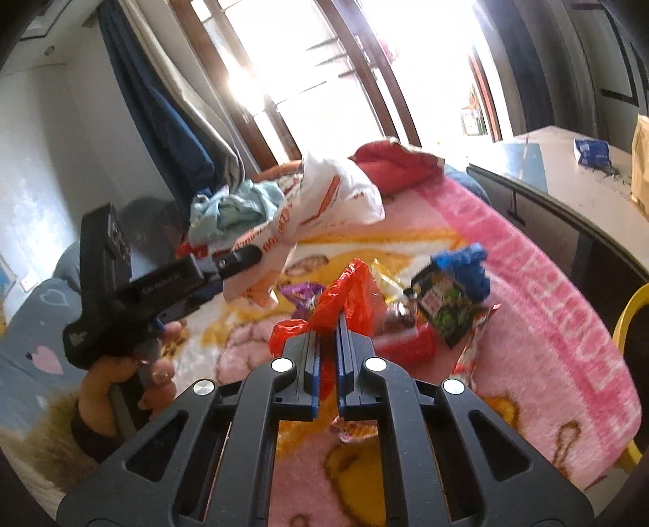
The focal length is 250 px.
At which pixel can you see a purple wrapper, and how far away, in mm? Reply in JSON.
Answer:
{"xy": [302, 294], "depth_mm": 322}

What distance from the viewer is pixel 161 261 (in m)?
1.22

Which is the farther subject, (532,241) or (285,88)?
(285,88)

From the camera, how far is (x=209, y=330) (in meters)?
0.40

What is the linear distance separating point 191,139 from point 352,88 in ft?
3.39

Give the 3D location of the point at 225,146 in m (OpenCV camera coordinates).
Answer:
(-0.517, -0.583, 1.140)

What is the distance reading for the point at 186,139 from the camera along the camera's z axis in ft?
3.41

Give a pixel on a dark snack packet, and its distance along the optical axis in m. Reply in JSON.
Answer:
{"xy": [442, 308], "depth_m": 0.219}

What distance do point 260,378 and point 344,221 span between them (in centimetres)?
15.1

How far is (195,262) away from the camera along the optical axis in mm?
147

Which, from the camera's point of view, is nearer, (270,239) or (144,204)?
(270,239)

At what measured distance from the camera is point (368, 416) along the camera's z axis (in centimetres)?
6.6

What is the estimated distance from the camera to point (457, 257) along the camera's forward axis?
227 mm

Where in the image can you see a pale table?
(568, 170)

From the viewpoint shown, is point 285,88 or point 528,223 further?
point 285,88

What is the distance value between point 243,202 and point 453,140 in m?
2.72

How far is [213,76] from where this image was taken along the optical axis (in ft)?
3.81

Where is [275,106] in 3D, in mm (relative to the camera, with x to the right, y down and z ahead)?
(-318, -969, 1368)

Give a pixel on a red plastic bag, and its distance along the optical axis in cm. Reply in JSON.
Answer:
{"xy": [345, 292], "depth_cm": 12.0}

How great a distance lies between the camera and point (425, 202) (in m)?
0.42

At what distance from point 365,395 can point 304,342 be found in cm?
3.5
